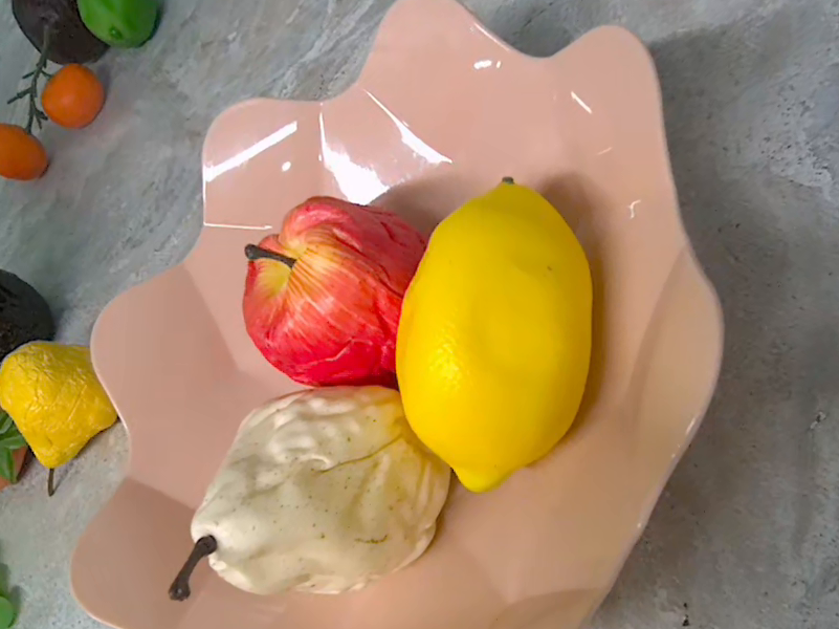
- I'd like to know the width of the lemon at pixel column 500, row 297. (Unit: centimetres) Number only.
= 5.6
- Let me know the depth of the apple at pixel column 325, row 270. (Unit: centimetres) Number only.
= 22.8
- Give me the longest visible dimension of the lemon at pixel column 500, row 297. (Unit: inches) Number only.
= 3.5
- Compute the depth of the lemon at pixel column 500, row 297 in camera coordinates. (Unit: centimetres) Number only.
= 19.3
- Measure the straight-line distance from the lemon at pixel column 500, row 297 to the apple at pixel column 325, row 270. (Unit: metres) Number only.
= 0.066
